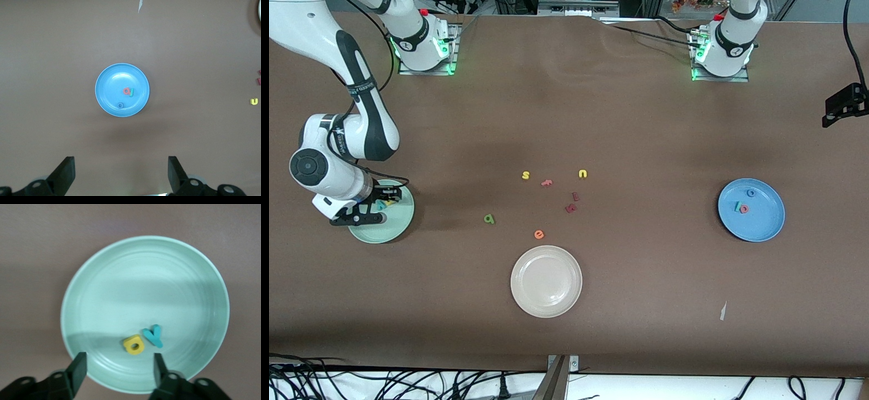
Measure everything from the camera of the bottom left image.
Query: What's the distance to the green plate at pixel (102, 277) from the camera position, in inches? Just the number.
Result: 7.2
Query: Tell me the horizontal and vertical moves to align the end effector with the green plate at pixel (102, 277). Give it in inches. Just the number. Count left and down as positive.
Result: 0.9, -3.4
